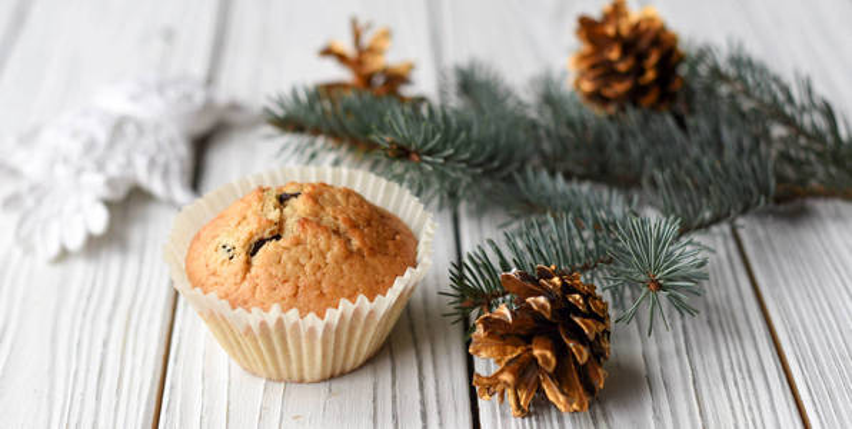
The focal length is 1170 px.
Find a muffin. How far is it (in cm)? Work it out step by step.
Position in the image: (302, 268)
Edge pixels: (173, 285), (431, 250)
Apparent size = √((431 − 173)² + (285 − 250)²) = 260 px
Physical size ≈ 7.1 cm
Distance = focal length × physical size ÷ apparent size = 1170 × 7.1 ÷ 260 = 31.9 cm
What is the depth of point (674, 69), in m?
0.397
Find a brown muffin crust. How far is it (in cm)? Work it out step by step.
Position in the image: (300, 248)
Edge pixels: (186, 256), (415, 242)
Apparent size = √((415 − 186)² + (256 − 242)²) = 229 px
Physical size ≈ 6.2 cm
Distance = focal length × physical size ÷ apparent size = 1170 × 6.2 ÷ 229 = 31.7 cm
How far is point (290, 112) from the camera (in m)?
0.375
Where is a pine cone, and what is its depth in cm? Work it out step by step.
Position in the image: (545, 342)
Edge pixels: (512, 413), (576, 273)
Apparent size = √((576 − 512)² + (413 − 273)²) = 154 px
Physical size ≈ 4.0 cm
Distance = focal length × physical size ÷ apparent size = 1170 × 4.0 ÷ 154 = 30.4 cm
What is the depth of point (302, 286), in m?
0.311
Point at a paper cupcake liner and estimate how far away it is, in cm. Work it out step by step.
Position in the image: (288, 328)
Edge pixels: (196, 311), (431, 256)
Apparent size = √((431 − 196)² + (311 − 256)²) = 241 px
Physical size ≈ 6.6 cm
Distance = focal length × physical size ÷ apparent size = 1170 × 6.6 ÷ 241 = 32.0 cm
